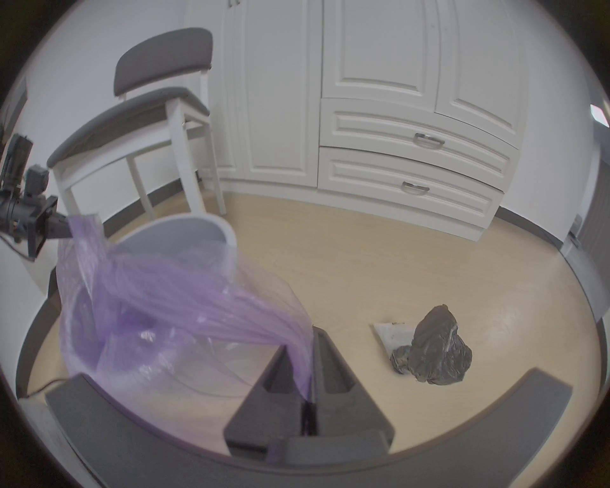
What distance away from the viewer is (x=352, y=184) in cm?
64.3

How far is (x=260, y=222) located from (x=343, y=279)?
15.71 inches

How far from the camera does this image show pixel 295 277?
1.406 feet

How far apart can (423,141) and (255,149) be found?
698 millimetres

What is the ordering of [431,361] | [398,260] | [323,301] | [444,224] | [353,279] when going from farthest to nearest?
[444,224]
[398,260]
[353,279]
[323,301]
[431,361]

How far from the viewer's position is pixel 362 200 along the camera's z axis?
68.0 centimetres

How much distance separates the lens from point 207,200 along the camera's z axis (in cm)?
82.4

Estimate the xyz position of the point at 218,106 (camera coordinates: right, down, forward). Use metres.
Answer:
(-0.427, -0.672, 0.595)

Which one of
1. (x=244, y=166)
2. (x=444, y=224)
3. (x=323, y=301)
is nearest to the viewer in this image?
(x=323, y=301)

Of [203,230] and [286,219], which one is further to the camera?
[286,219]

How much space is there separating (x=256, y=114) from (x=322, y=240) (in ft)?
2.003

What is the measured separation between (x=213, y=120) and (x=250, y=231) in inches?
25.50

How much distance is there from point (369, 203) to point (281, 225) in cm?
38.1

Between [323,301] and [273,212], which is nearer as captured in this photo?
[323,301]

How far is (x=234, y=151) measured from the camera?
2.393 feet

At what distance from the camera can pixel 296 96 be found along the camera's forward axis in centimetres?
49.3

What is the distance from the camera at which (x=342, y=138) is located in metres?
0.543

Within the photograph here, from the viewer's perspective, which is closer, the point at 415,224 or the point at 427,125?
the point at 427,125

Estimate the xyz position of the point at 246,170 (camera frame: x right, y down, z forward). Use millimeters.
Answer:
(-307, -381, 779)

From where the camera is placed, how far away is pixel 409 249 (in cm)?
51.5

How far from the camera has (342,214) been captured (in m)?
0.697

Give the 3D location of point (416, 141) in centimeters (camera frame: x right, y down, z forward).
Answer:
(38.3, -35.5, 44.5)

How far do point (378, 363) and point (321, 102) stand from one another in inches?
30.58
